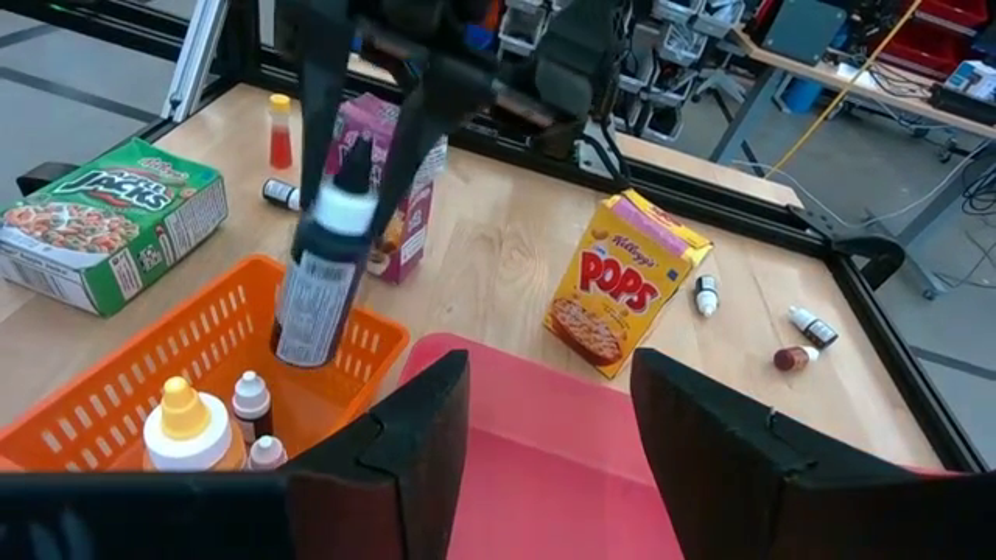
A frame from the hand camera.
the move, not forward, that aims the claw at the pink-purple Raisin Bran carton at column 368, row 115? 0.099m to the left and 0.042m up
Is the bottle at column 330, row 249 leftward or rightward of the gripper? Left
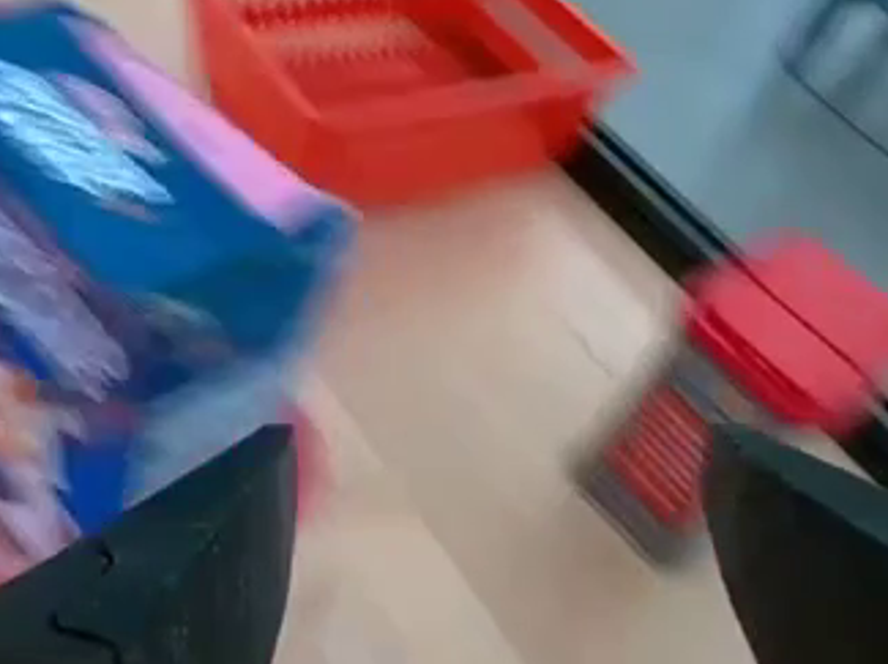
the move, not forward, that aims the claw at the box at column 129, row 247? 0.050m to the left and 0.020m up
